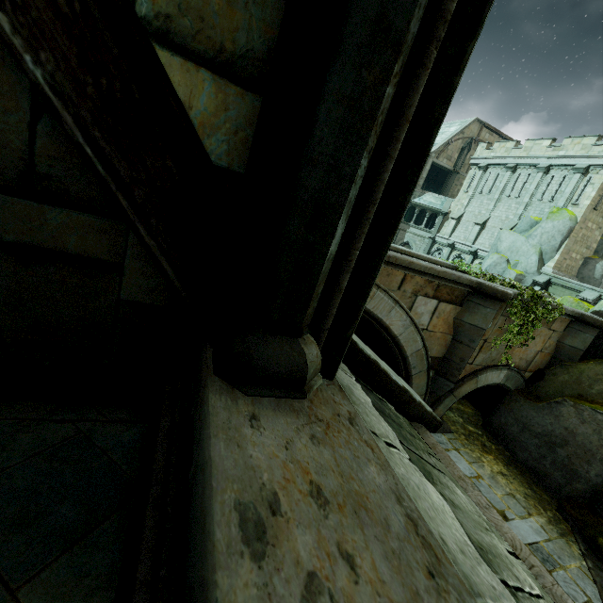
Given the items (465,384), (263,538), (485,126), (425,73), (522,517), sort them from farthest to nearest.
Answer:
(485,126) > (465,384) > (522,517) > (425,73) > (263,538)

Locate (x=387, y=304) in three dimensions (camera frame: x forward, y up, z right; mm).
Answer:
(7570, -83, 2165)

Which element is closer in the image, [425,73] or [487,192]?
[425,73]

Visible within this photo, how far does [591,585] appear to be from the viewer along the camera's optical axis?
256 inches

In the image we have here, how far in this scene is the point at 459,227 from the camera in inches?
1337

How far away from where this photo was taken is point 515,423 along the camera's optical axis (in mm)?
10273

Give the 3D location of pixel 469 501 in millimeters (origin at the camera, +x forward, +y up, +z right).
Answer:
(2188, -1453, 1220)

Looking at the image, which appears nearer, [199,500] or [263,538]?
[263,538]

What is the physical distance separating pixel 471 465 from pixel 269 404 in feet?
34.2

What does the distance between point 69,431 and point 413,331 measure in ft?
25.8

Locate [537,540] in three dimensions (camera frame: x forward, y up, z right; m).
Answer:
(7.17, -5.68, 5.61)

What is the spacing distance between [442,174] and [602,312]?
47772 mm

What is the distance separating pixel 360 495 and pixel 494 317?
10.0m

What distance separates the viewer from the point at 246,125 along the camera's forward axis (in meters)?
0.98

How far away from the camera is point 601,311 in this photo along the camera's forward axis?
11.0 meters

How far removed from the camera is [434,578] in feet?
2.49

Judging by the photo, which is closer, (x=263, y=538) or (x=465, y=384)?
(x=263, y=538)

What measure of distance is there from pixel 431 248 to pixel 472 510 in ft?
128

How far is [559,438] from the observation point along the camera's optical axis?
912cm

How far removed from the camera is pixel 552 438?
9.27 metres

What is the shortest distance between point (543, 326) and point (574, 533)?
5723mm

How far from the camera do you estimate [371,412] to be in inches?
72.4

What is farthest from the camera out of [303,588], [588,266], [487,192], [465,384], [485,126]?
[485,126]
